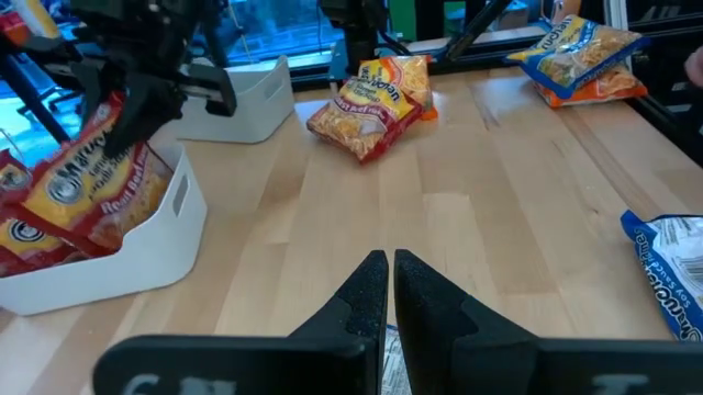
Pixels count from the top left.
From where this photo was taken, how far away is the point at column 145, row 147?
A) 588 millimetres
B) 338 millimetres
C) 1022 millimetres
D) 195 millimetres
-> B) 338 millimetres
Depth to the point at column 98, row 146, please.
A) 94 millimetres
B) 536 millimetres
C) 299 millimetres
D) 167 millimetres
-> C) 299 millimetres
Is the point at column 515, row 315 further back in the scene than the point at column 411, row 369?
A) No
B) Yes
-> B) Yes
